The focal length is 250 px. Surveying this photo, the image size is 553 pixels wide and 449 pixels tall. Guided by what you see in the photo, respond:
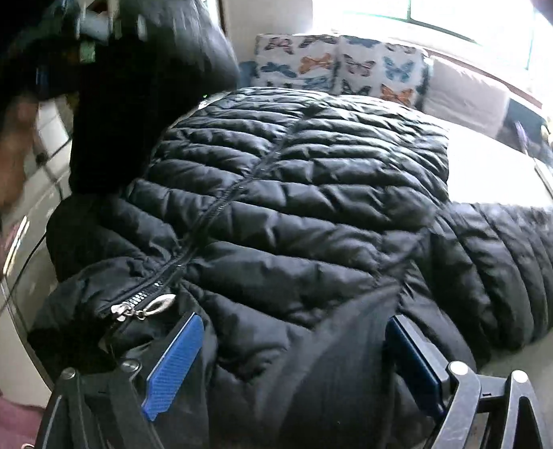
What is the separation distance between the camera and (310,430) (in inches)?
3.36

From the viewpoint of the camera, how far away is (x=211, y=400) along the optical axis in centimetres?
10.5

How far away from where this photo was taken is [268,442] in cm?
8.6

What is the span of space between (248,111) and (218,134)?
98 mm

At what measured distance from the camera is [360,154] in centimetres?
24.5

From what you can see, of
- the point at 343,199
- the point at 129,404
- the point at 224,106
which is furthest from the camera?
the point at 224,106

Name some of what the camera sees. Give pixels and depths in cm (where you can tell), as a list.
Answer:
- grey bed (504,161)
- black quilted puffer jacket (292,217): 20.1 cm

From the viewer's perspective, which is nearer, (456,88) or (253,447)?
(253,447)

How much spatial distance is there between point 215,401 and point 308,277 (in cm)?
9.7

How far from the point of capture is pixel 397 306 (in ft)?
0.427

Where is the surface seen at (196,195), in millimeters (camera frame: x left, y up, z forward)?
(79, 30, 234)

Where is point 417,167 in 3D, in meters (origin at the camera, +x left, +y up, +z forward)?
(-0.148, 0.064, 0.227)

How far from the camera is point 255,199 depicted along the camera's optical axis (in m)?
0.222

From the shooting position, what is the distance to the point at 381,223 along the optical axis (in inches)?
7.14

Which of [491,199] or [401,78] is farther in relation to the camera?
[401,78]

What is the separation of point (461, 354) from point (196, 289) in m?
0.181

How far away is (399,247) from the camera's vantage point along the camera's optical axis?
0.163 m

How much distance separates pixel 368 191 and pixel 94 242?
254 millimetres
